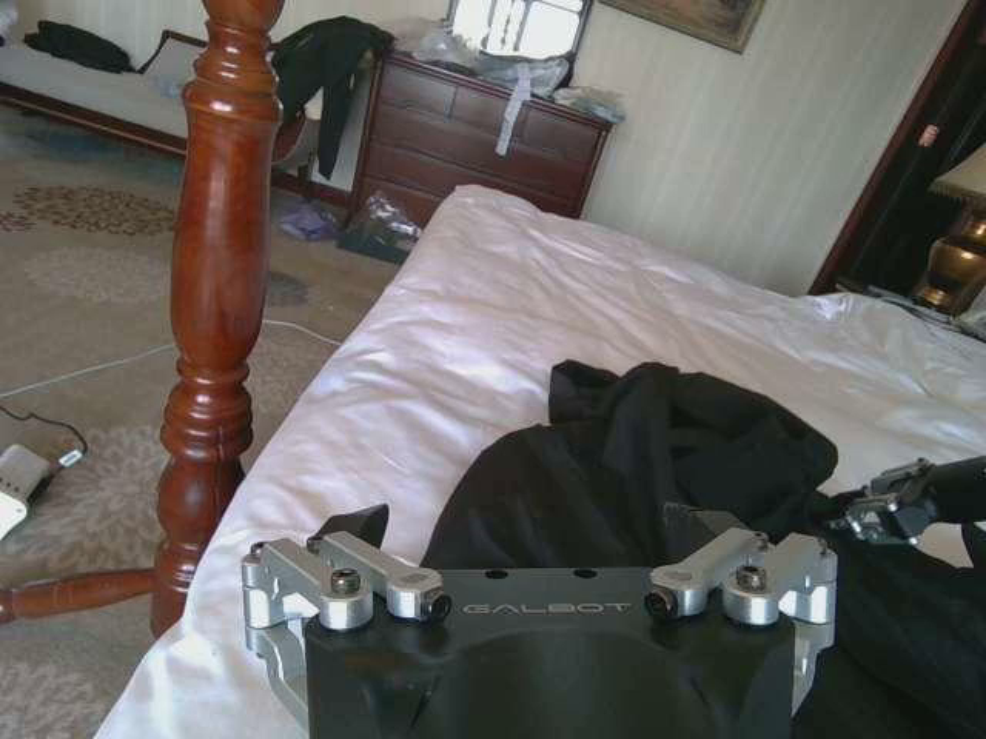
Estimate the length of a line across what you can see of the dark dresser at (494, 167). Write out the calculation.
Real size: about 113.1 cm
Endpoints: (365, 126), (585, 197)
Size in the image = sqrt((585 - 365)^2 + (197 - 126)^2) = 231 px
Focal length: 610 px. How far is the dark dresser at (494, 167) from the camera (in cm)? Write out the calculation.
Depth = focal length * real size / size in the image = 610 * 113.1 / 231 = 298.7 cm
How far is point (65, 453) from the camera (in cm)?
120.3
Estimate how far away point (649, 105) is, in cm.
330.1
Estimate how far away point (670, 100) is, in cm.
328.7
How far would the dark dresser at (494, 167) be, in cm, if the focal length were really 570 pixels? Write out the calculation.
Depth = focal length * real size / size in the image = 570 * 113.1 / 231 = 279.1 cm
